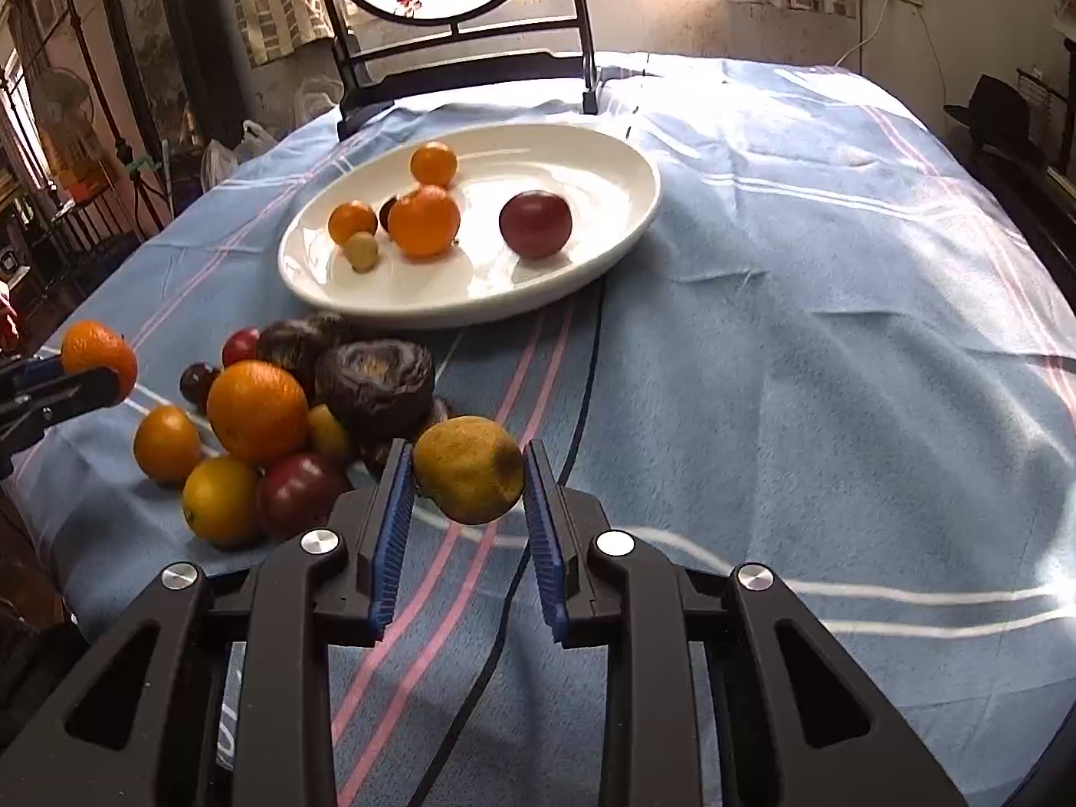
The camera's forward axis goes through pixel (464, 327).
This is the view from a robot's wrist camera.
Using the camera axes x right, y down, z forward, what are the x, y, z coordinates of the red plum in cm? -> [3.6, -5.9, 24.9]
